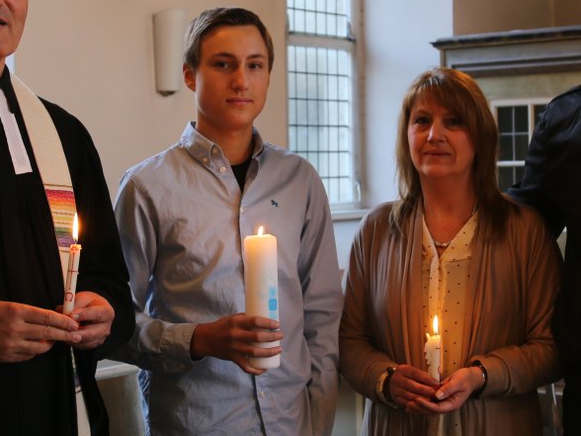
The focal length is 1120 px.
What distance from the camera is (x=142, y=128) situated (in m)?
5.28

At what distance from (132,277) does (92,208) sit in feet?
0.91

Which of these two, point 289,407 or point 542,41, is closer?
point 289,407

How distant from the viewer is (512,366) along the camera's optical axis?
215cm

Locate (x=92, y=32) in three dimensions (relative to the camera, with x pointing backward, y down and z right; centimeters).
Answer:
(-500, -84, -90)

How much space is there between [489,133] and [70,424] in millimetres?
1016

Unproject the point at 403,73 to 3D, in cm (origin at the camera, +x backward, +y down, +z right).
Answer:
(-751, -97, 76)

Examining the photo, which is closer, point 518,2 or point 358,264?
point 358,264

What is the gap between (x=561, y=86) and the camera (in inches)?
259

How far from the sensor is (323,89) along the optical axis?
7468 mm

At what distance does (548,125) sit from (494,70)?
15.5ft

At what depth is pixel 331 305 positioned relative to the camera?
2.49 m

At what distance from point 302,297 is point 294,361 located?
0.17 metres

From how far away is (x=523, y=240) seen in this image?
88.6 inches

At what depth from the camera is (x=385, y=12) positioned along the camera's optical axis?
758cm

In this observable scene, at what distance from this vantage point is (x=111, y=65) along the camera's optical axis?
16.7 feet

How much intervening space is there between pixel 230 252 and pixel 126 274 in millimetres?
263

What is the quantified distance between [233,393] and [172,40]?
3.18 meters

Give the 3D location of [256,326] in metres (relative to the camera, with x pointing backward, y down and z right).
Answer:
(-1.67, 0.16, -0.05)

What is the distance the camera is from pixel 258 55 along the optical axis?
2366mm

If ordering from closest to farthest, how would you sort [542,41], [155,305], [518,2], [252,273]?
[252,273]
[155,305]
[542,41]
[518,2]

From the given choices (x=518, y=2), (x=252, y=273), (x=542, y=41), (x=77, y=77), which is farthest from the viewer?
(x=518, y=2)
